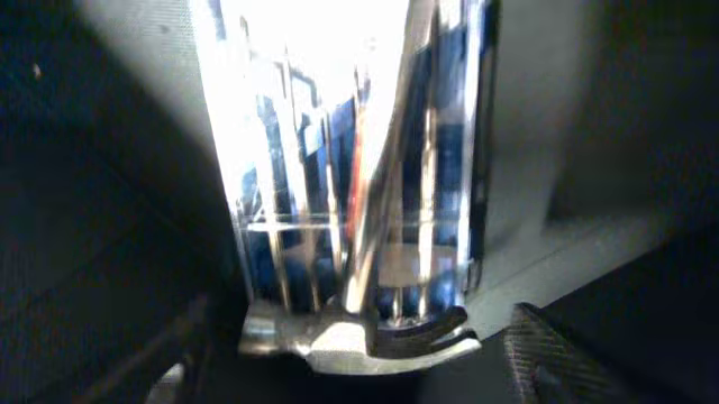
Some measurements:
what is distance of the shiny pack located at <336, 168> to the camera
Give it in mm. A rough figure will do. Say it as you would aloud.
one hundred nine millimetres
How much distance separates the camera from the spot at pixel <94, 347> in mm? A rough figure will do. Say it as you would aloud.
ninety-six millimetres
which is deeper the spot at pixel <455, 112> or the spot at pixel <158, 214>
the spot at pixel <158, 214>
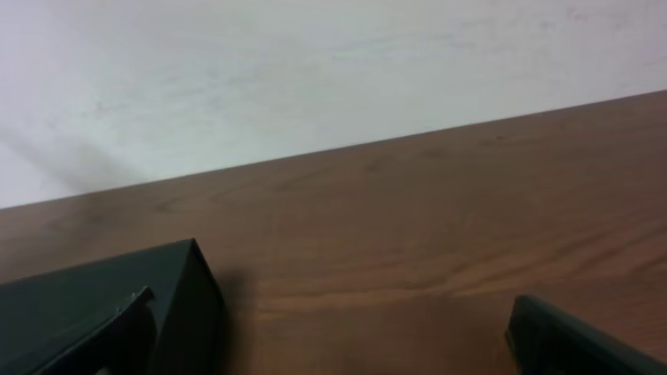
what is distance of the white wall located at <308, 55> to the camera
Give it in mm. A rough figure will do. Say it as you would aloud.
five hundred fifty-three millimetres
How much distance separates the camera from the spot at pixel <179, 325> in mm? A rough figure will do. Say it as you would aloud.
two hundred fifty-seven millimetres
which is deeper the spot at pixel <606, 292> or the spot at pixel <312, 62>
the spot at pixel <312, 62>
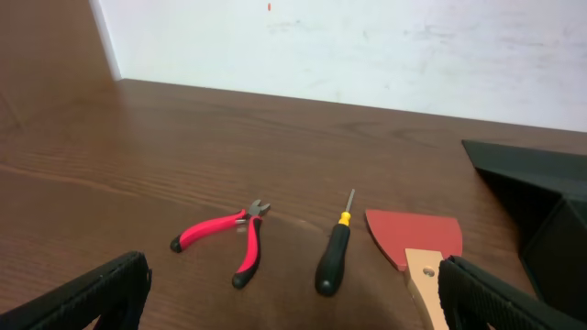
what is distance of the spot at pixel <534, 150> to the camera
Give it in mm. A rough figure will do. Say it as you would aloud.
four hundred sixty-three millimetres
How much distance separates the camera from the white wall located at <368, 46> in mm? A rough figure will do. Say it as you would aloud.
five hundred twenty-seven millimetres
